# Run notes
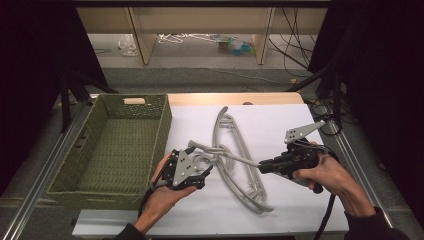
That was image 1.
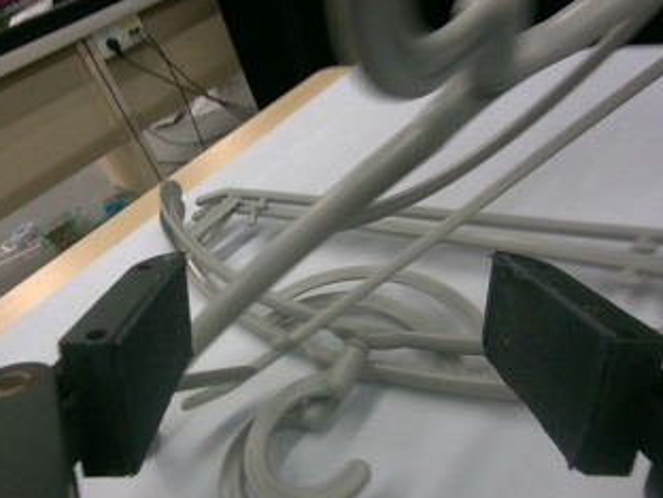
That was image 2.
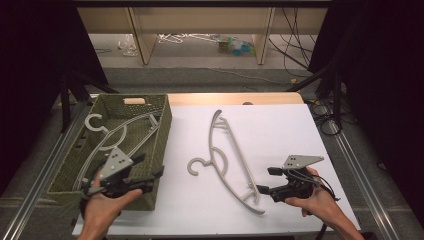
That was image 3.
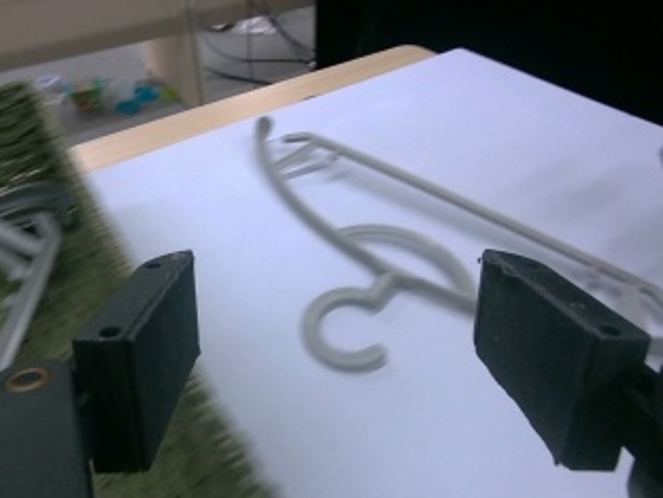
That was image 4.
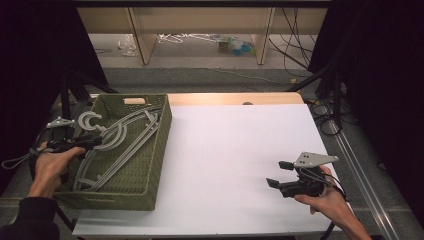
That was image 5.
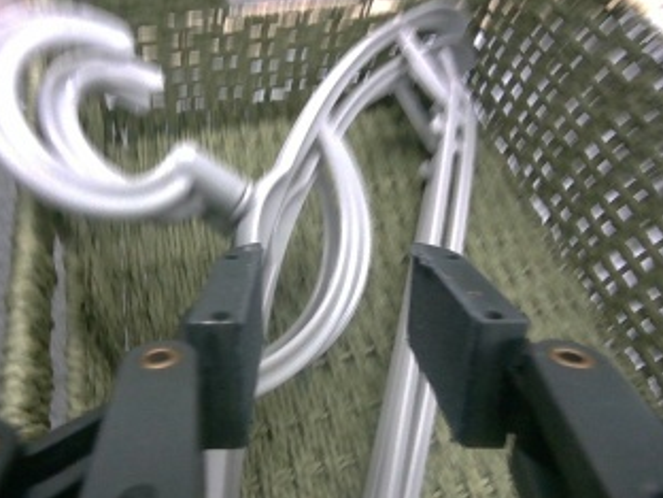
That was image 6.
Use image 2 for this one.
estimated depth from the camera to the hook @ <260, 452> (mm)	213
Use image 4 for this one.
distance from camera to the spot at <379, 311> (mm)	332
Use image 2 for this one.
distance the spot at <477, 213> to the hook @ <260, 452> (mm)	200
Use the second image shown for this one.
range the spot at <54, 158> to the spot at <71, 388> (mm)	1598
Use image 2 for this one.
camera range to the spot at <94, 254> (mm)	431
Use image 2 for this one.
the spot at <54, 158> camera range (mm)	1394
